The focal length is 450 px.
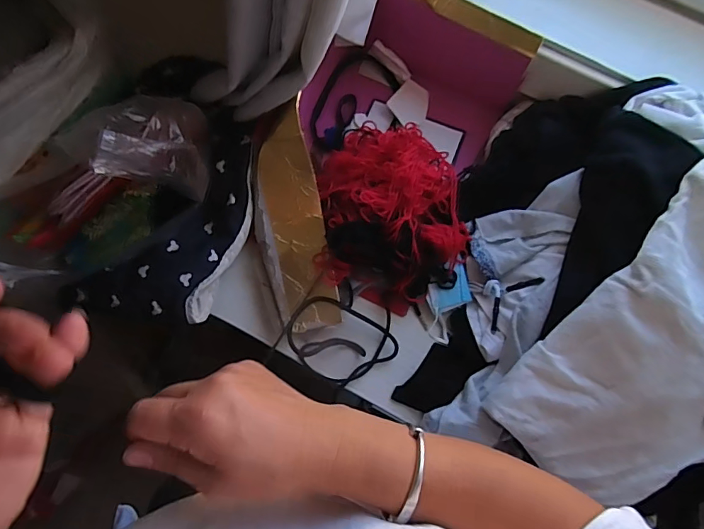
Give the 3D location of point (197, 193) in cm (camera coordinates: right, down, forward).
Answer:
(-14.7, -6.6, 43.1)

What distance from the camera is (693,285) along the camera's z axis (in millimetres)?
391

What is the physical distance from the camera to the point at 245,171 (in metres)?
0.533

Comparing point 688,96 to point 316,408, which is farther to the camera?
point 688,96

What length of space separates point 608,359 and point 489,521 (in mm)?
216

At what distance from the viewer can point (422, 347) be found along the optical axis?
54.6cm

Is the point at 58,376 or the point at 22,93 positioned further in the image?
the point at 22,93

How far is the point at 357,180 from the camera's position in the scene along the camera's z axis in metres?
0.551

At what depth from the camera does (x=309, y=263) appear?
543 mm

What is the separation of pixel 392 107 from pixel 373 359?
1.095 feet

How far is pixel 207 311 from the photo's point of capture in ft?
1.717

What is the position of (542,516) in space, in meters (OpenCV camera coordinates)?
(0.114, 0.152, 0.268)

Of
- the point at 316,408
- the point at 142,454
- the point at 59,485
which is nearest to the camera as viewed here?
the point at 142,454

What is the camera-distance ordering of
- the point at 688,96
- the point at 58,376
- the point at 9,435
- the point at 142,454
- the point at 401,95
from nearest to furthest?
the point at 58,376 < the point at 9,435 < the point at 142,454 < the point at 688,96 < the point at 401,95

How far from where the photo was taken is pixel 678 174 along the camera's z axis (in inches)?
17.11

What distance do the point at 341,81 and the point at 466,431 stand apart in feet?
1.580

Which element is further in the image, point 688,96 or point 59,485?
point 59,485

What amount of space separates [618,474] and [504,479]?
0.708 feet

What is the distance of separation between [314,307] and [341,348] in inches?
2.33

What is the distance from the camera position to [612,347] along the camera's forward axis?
0.409 meters

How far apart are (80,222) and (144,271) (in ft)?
0.327

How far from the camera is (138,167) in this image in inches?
14.57

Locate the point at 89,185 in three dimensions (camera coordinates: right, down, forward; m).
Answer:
(-0.290, -0.086, 0.494)
